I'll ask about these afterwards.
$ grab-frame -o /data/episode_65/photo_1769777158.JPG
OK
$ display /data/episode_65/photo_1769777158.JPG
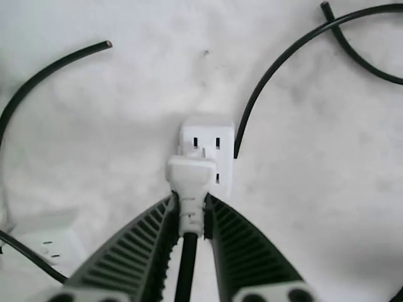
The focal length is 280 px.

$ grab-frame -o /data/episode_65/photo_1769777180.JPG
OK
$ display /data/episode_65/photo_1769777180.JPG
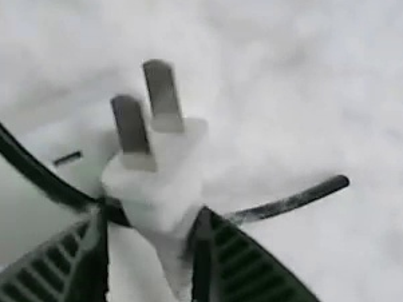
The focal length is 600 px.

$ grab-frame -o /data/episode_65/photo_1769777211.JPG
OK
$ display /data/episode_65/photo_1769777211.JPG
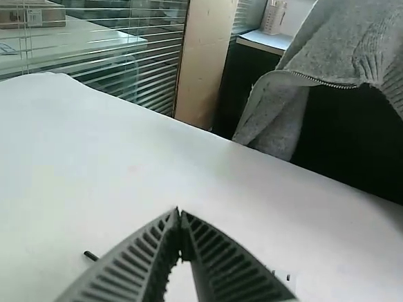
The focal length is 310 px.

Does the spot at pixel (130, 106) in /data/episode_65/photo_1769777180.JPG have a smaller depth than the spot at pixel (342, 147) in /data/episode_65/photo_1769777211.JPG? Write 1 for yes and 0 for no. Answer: 1
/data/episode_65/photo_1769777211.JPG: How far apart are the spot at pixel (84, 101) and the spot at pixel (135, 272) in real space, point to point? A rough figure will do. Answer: 475 mm.
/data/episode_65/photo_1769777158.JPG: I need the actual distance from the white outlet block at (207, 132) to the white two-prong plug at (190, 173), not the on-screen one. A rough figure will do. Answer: 48 mm.
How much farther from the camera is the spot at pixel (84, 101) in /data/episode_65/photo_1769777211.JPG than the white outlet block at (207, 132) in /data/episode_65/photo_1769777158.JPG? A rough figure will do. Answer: 348 mm.
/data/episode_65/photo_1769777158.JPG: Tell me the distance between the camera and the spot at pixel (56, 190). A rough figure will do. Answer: 198 mm.
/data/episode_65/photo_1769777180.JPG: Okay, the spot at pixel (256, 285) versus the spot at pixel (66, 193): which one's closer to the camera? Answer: The spot at pixel (256, 285).
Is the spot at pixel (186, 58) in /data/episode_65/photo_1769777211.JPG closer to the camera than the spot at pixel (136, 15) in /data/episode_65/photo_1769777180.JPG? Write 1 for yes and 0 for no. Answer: 0
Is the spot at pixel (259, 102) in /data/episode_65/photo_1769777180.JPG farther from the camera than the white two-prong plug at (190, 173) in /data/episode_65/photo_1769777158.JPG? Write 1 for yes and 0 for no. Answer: 1
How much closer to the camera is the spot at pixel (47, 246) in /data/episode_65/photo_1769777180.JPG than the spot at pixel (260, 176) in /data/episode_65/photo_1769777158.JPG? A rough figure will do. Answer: 81 mm.
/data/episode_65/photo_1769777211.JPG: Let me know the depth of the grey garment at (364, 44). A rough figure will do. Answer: 344 mm.
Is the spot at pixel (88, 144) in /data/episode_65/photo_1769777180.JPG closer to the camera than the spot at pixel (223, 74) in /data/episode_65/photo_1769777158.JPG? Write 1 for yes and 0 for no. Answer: 1
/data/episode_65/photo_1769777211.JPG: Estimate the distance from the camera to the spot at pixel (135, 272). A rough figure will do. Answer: 93 mm.
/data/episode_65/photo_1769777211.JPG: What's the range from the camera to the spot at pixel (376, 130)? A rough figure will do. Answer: 433 mm.
